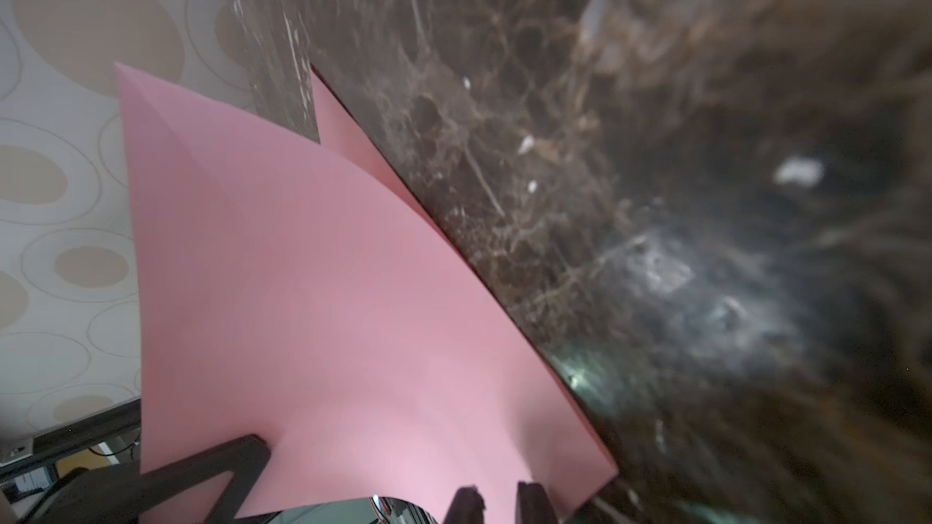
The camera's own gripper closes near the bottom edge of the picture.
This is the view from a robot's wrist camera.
The gripper, to aim squarely at the pink paper at pixel (330, 337), must move in the image up.
To bring the tool in line with the pink paper at pixel (330, 337), nudge it left.
In the pointing direction, the distance still to close between the jaws and the pink paper at pixel (330, 337) is 5.9 cm.
